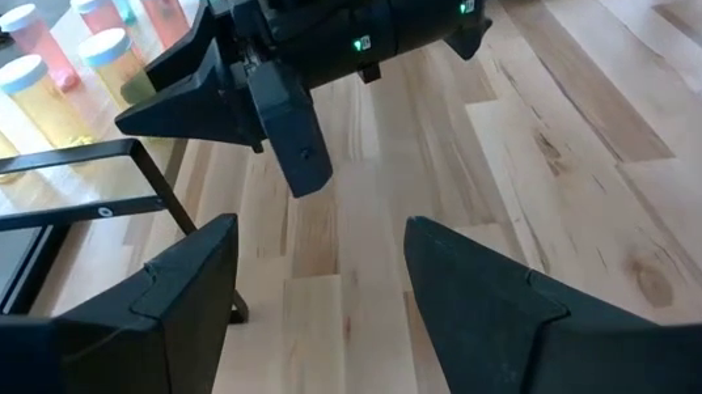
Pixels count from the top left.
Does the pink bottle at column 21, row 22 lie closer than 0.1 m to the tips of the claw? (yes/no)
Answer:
no
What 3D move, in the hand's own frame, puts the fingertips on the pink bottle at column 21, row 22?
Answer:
left by 0.195 m, up by 0.047 m and forward by 0.205 m
